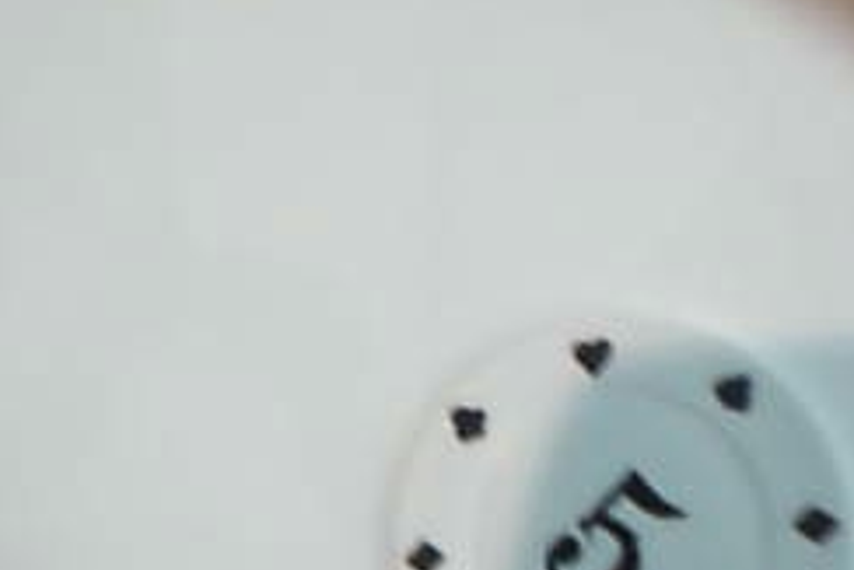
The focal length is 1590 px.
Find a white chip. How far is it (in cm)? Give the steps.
Position in the image: (617, 547)
Edge pixels: (393, 549), (852, 549)
Apparent span = 852 - 393 = 459 px
Physical span ≈ 3.8 cm
Depth = focal length · physical span / apparent span = 1590 · 3.8 / 459 = 13.2 cm
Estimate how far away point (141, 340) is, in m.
0.16
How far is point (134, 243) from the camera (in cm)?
15.9
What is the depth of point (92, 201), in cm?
16.2
